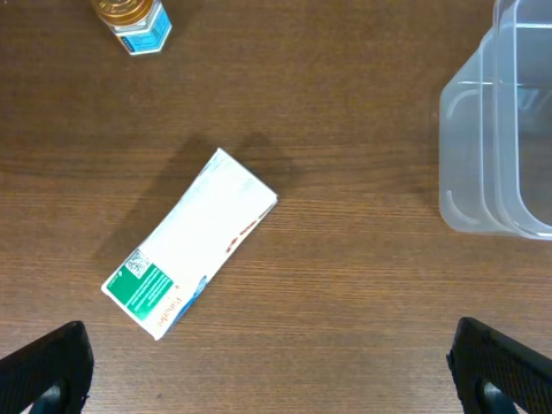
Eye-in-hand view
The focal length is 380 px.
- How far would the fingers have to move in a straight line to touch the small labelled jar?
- about 24.2 cm
